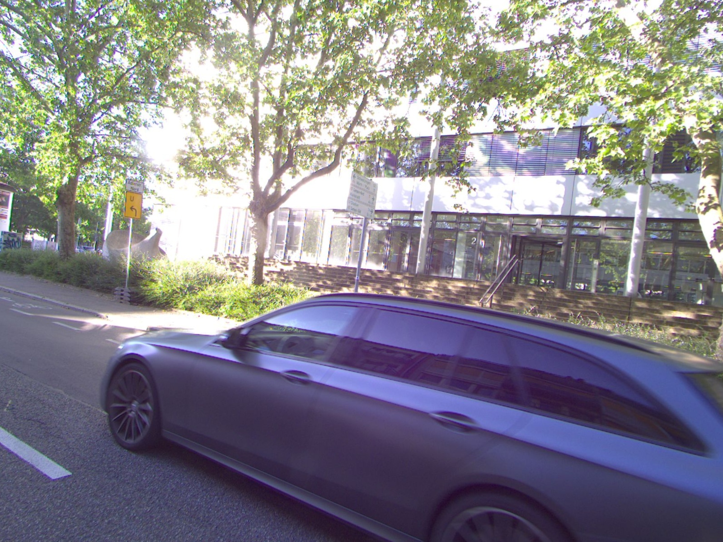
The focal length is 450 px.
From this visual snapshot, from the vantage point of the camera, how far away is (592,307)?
14.2 m

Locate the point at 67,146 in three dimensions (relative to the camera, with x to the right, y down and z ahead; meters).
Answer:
(-11.00, -4.49, 16.52)

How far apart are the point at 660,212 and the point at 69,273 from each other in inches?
870

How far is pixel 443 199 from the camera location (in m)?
22.3

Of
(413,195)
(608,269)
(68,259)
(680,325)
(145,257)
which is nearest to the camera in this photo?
(680,325)

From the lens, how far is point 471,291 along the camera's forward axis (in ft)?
53.6

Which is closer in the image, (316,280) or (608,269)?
(316,280)

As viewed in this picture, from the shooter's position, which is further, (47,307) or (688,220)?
(688,220)

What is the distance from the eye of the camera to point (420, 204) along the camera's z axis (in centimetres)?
2292

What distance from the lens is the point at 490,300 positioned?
50.9 ft

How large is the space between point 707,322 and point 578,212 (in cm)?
757

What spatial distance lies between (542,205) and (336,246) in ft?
37.9

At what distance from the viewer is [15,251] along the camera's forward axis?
20.3 metres

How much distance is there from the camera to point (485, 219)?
21443mm

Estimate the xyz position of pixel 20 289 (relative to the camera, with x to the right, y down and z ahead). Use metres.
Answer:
(-10.69, 0.55, 13.70)

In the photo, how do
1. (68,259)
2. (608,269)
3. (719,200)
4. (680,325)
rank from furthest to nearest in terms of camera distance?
(608,269) → (68,259) → (680,325) → (719,200)

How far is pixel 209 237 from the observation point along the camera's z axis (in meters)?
31.0

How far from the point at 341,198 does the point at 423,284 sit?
976 centimetres

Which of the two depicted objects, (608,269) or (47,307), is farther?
(608,269)

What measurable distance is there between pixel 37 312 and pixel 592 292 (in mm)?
18133

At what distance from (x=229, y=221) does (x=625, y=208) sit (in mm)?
23964

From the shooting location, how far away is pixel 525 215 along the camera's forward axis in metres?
20.6

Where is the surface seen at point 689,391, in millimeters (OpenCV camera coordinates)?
(1416, 503, 1948)
